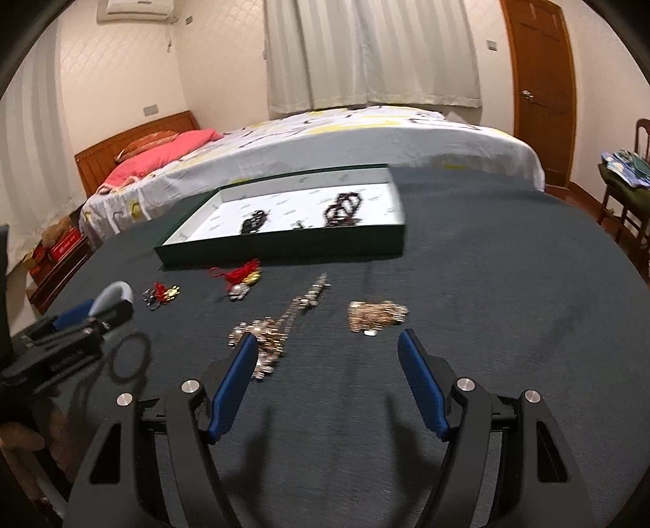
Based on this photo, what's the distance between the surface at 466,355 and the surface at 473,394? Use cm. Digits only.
9.7
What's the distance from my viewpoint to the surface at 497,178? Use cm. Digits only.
41.5
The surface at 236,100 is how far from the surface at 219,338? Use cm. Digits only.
229.0
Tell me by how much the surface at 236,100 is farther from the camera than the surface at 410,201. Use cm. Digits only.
136.4
